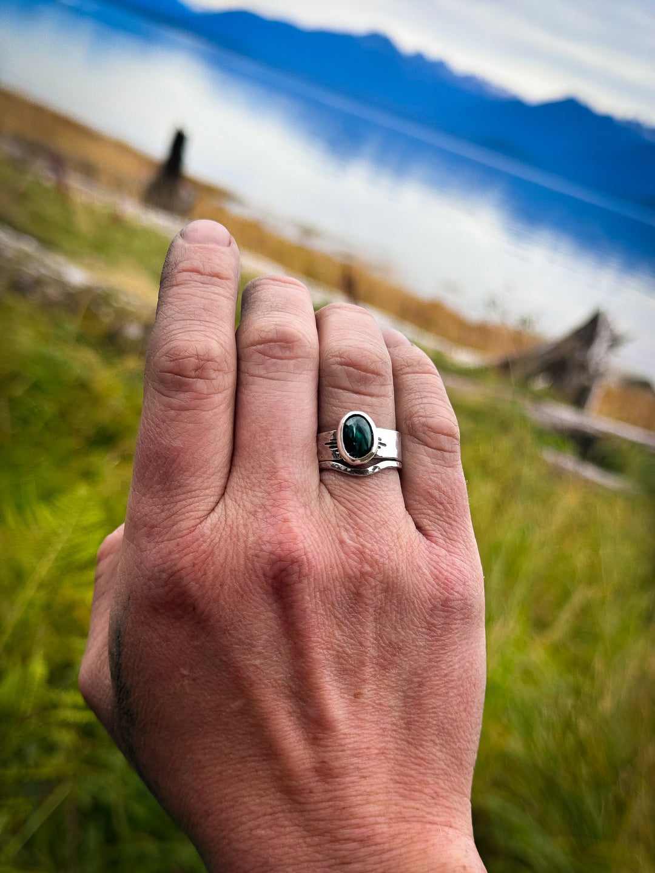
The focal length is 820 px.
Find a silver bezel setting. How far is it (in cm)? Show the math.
Pixel: (341, 440)
Edge pixels: (355, 410), (357, 466)
Size in pixels = √((357 − 355)² + (466 − 410)²) = 56 px
Actual size ≈ 1.4 cm
Depth = focal length × actual size ÷ size in pixels = 820 × 1.4 ÷ 56 = 20.5 cm
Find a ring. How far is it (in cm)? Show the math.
Pixel: (359, 446)
Edge pixels: (316, 445), (399, 448)
Size in pixels = √((399 − 316)² + (448 − 445)²) = 83 px
Actual size ≈ 2.0 cm
Depth = focal length × actual size ÷ size in pixels = 820 × 2.0 ÷ 83 = 19.8 cm
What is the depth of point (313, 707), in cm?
19.6
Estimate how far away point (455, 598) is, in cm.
20.7
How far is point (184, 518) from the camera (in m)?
0.193
